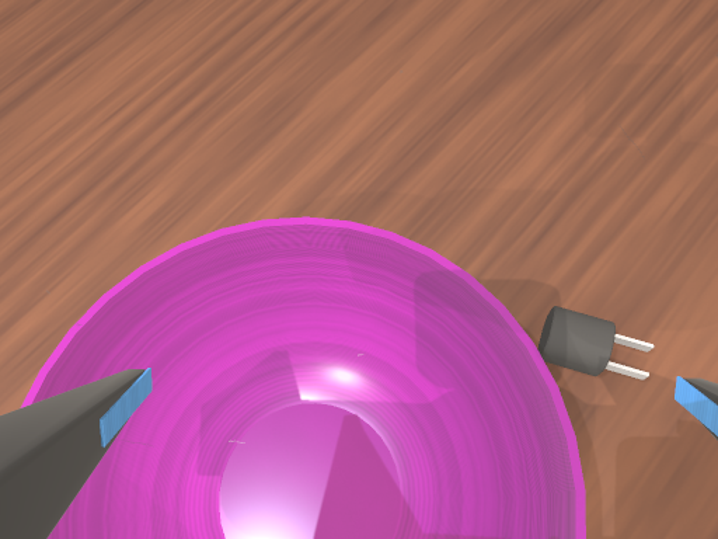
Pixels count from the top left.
**the move, not forward, that aims the claw at the bowl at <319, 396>? Measure in cm. No need to be exact. Digits only. Positive means right and down.**
-3, +6

**the move, not forward, that aims the claw at point <173, 458>? Measure in cm. No need to be exact. Digits only. Count right and down as positive.**
-9, +8

**side-to-side offset of the charger from fingertips
Measure in cm. No need to be exact. Digits only. Positive means right.**
+8

**how far sideways is point <518, 329> from the tool tip
Measure in cm. No need to be exact. Digits only. Positive means right.**
+4

**Say how far the tool tip is from point <18, 249>. Measure in cm. No need to be exact. Digits only.**
26

**Find the distance between the bowl and the camera. Measure in cm. No need to be exact. Digits only.**
27

